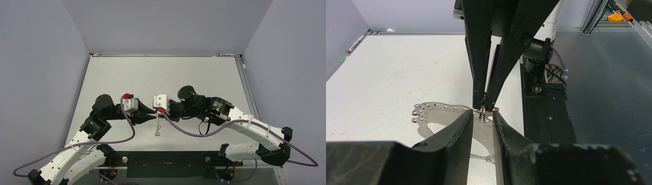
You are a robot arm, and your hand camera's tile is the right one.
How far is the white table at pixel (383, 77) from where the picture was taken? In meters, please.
0.606 meters
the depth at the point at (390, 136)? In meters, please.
0.461 meters
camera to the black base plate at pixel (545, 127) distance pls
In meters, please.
0.455 meters
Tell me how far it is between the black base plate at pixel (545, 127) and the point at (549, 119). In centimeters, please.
3.0 centimeters
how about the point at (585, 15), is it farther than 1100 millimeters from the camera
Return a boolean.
false
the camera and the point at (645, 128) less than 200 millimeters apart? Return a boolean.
false
